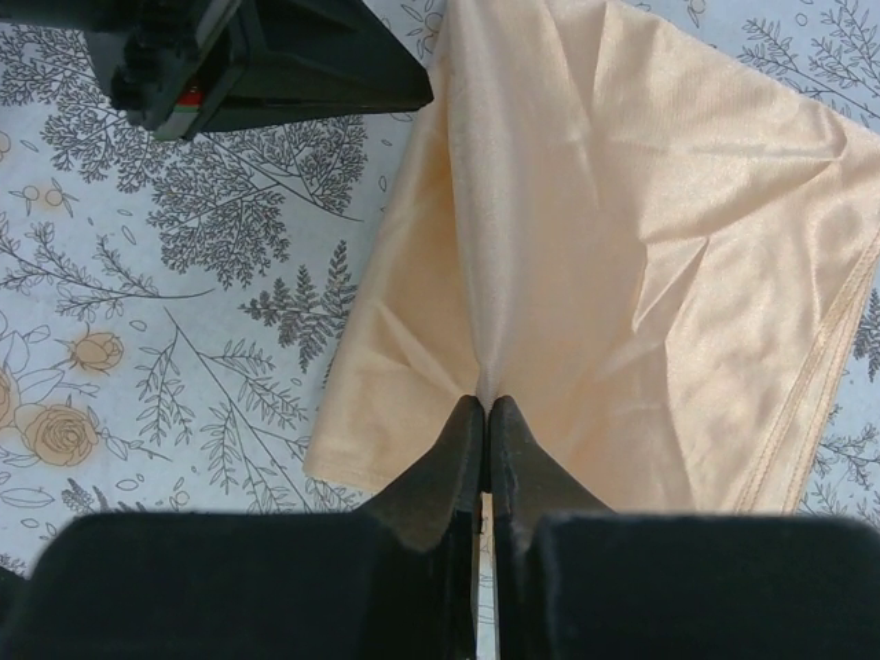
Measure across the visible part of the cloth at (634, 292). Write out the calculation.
True size ≈ 23.1 cm
Endpoints: (386, 213), (843, 360)
Apparent size = √((843 − 386)² + (360 − 213)²) = 480 px
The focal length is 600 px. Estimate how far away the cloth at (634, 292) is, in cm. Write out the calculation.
Distance from the camera = focal length × true size / apparent size = 600 × 23.1 / 480 = 28.9 cm
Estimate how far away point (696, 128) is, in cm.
27.4
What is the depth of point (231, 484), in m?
0.266
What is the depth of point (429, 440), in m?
0.269
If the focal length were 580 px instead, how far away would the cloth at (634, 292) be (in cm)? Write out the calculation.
Distance from the camera = focal length × true size / apparent size = 580 × 23.1 / 480 = 27.9 cm
